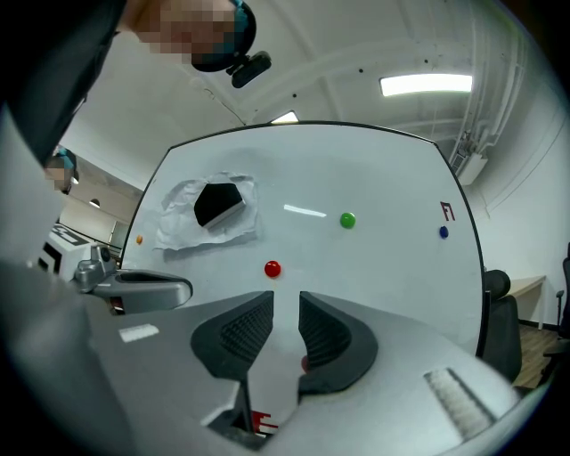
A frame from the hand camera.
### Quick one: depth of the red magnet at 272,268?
About 236 mm.

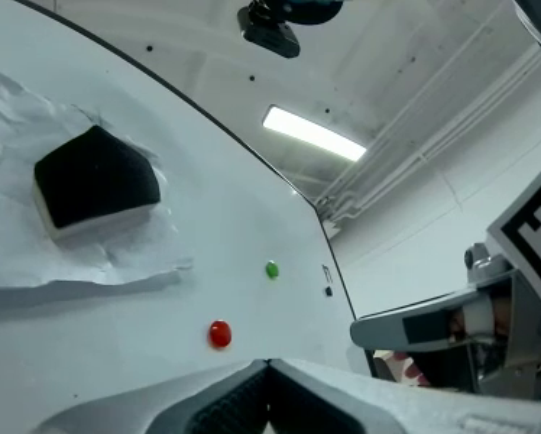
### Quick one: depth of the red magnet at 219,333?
About 204 mm.

